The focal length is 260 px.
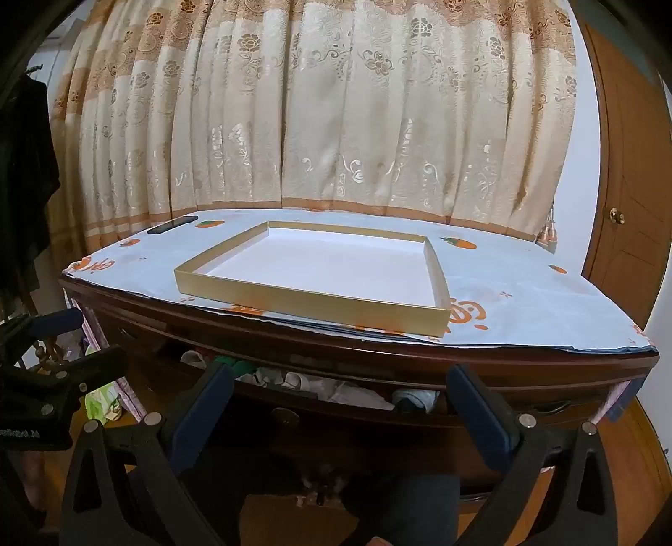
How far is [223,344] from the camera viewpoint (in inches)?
10.18

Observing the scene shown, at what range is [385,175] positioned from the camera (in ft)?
2.224

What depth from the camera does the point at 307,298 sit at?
0.231 m

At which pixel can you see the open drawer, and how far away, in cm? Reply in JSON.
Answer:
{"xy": [336, 389], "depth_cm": 27.2}

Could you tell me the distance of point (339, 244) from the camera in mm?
451

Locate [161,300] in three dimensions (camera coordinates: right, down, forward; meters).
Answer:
(-0.214, 0.013, 0.257)

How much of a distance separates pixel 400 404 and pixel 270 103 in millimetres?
799

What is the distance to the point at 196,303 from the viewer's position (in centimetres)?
25.1

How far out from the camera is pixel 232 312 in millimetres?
239

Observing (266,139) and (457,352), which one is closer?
(457,352)

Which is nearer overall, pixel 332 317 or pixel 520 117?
pixel 332 317

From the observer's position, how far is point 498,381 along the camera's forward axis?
21.4 centimetres

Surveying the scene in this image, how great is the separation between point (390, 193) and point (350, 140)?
19.2 centimetres

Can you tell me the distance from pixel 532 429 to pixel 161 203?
41.41 inches

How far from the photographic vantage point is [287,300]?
23.6 centimetres

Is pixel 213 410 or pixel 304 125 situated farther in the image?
pixel 304 125

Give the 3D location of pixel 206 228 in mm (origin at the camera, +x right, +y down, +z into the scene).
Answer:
(-322, -148, 554)

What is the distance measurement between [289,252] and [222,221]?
339 mm
